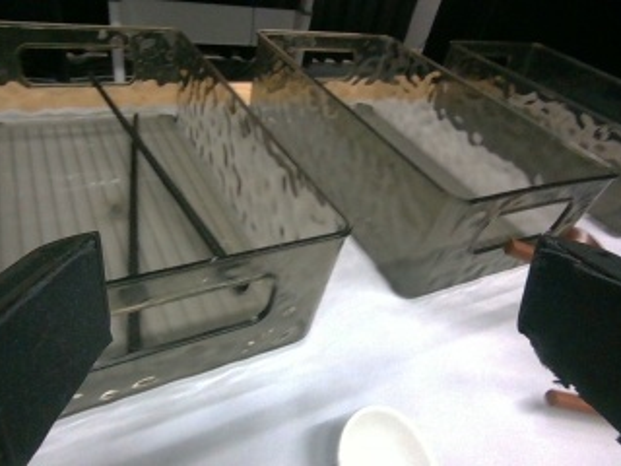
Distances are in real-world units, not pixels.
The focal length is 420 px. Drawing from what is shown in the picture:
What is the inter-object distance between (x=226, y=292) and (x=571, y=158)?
26.0 centimetres

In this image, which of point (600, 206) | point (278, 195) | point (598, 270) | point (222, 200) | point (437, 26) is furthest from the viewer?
point (437, 26)

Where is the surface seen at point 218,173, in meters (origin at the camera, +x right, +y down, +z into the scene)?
(-0.068, -0.043, 0.302)

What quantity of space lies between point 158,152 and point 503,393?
0.282m

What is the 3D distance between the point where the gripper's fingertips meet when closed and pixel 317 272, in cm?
7.3

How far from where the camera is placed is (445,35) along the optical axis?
4.843 feet

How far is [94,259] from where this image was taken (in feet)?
0.251

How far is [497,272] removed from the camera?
30.6cm

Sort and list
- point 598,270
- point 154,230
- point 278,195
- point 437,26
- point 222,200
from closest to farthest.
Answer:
point 598,270
point 278,195
point 154,230
point 222,200
point 437,26

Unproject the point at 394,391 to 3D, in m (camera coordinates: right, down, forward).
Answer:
(0.042, 0.079, 0.215)

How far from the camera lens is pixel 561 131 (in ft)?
1.322

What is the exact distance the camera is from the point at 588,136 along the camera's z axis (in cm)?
38.5

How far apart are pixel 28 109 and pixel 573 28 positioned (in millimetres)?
1384

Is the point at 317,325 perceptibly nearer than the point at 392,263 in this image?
Yes

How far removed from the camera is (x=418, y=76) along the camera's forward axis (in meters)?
0.418

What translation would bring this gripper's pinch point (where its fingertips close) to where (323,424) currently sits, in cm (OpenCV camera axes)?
(0.6, 7.9, 7.8)

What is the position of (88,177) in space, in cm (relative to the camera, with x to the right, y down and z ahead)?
(-15.6, -3.9, 28.2)

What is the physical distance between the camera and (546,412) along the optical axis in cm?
22.7

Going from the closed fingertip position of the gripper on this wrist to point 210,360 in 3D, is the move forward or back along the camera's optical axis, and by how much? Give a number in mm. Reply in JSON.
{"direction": "forward", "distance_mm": 77}

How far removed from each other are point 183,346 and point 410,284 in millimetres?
144

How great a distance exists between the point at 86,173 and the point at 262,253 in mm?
196

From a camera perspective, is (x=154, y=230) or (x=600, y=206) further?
(x=600, y=206)

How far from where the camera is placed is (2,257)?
21.7cm

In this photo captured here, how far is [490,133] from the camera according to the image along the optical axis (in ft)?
1.196

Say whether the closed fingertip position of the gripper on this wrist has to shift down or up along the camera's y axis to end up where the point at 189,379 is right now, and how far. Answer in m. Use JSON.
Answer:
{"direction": "down", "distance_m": 0.061}

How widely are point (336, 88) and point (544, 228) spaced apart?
25.2 centimetres

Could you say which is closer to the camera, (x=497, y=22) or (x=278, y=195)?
(x=278, y=195)
